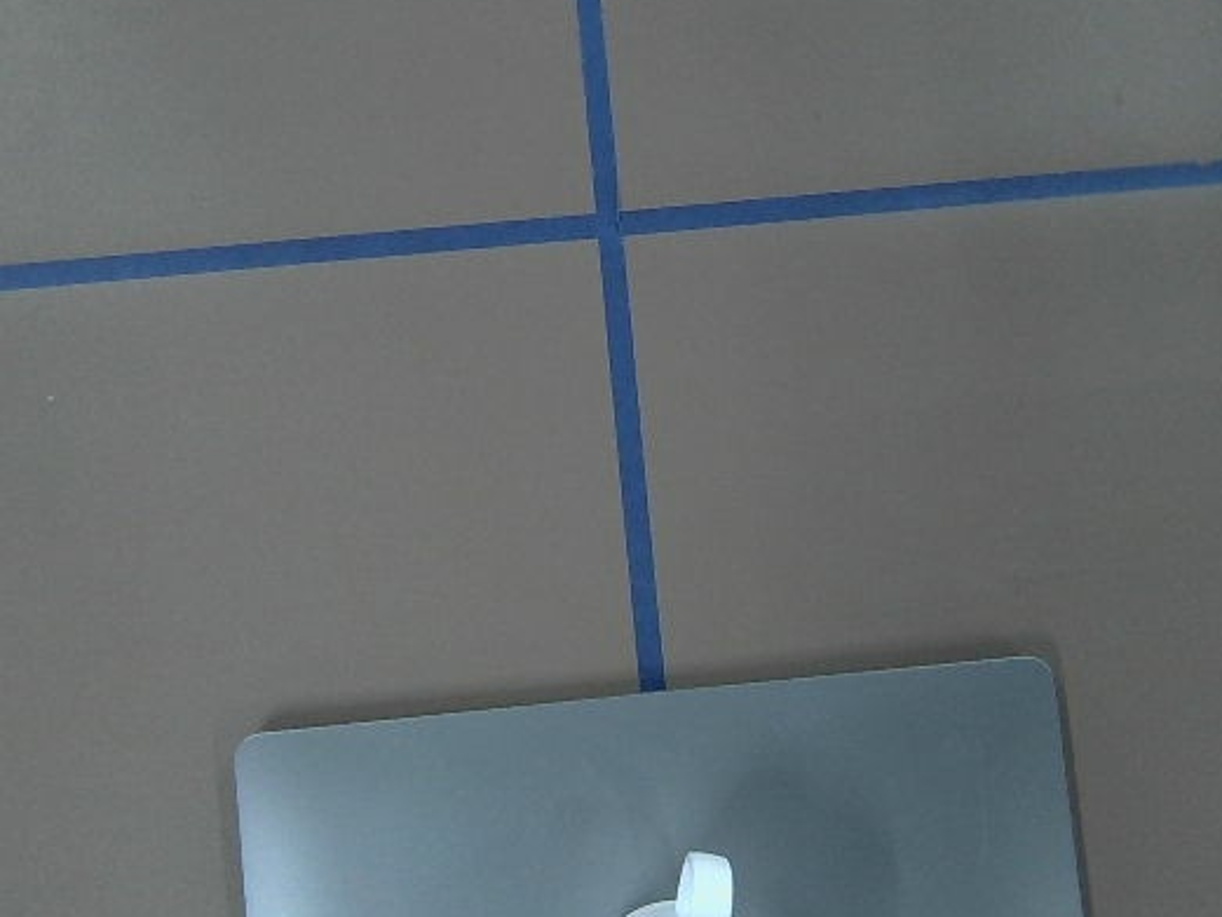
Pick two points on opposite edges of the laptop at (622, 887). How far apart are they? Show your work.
Real size: about 29.2 cm
Edges: (246, 916), (1077, 852)
Size in the image = sqrt((1077 - 246)^2 + (916 - 852)^2) = 833 px
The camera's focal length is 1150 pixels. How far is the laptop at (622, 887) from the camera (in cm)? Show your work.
Depth = focal length * real size / size in the image = 1150 * 29.2 / 833 = 40.3 cm
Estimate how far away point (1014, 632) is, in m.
0.417
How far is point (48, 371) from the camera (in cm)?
41.7
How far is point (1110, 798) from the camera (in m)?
0.412
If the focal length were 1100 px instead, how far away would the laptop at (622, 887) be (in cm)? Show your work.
Depth = focal length * real size / size in the image = 1100 * 29.2 / 833 = 38.6 cm
